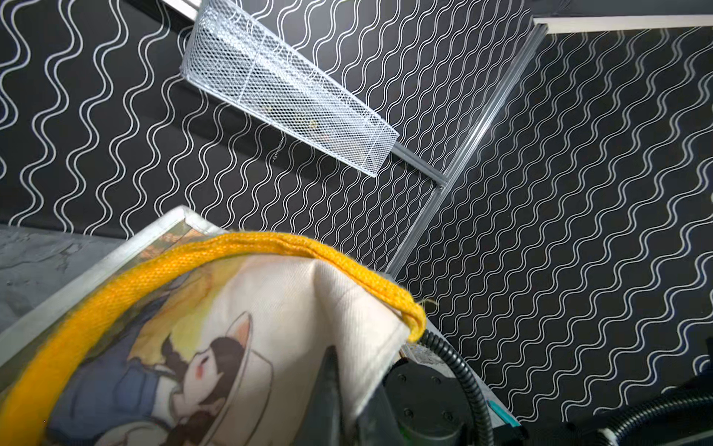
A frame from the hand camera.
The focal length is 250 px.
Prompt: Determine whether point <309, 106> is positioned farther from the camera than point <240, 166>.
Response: Nope

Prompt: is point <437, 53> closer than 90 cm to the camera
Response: Yep

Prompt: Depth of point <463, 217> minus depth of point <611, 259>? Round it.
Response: About 26 cm

